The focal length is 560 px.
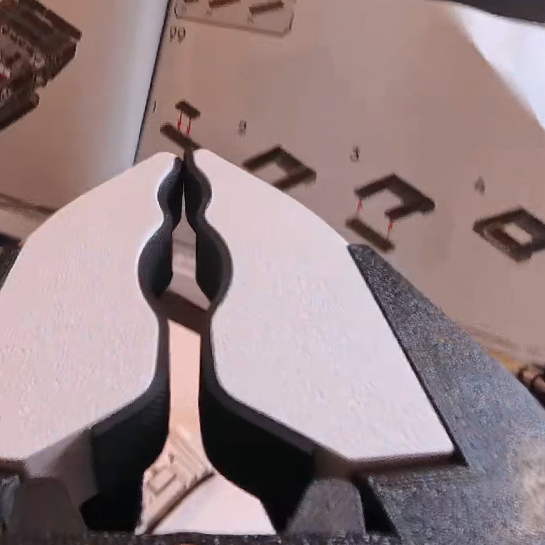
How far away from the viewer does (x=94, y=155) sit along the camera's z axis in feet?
0.767

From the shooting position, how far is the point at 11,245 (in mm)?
494

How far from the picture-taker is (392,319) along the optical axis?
87 millimetres

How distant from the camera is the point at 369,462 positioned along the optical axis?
0.228 ft

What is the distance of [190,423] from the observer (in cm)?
37.7

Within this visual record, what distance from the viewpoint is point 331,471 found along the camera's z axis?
69 millimetres

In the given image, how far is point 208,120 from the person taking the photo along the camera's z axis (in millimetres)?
234

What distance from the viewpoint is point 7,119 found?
0.767 feet

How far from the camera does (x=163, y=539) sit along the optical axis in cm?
5.6
